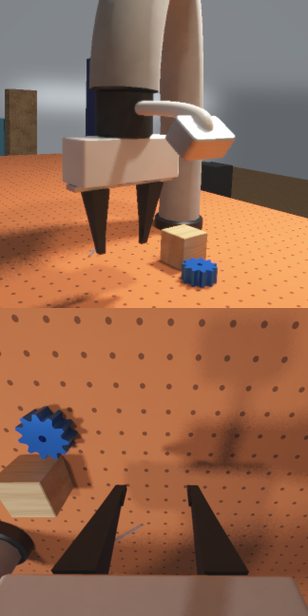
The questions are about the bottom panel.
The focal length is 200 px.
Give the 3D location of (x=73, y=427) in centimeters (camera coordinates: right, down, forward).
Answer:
(-7.8, -3.3, 20.3)

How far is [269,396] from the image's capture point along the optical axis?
0.567ft

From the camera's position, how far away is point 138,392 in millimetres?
179

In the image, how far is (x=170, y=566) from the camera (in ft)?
1.123

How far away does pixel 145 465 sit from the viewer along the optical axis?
0.224 m

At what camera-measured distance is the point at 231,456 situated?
0.210 m

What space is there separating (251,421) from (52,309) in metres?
0.182

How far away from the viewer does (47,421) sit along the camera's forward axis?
178 millimetres

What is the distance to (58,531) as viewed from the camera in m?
0.301

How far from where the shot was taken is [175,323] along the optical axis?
0.148m

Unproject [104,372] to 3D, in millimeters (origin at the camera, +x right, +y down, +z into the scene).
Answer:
(-40, -74, 172)

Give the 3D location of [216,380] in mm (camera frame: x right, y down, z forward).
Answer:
(53, -69, 168)

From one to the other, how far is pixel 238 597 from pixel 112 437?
168mm

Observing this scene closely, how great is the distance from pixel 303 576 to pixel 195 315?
0.431m

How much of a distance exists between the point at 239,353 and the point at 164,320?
0.207 ft

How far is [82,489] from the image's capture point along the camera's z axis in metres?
0.251

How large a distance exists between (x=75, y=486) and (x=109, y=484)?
0.133ft
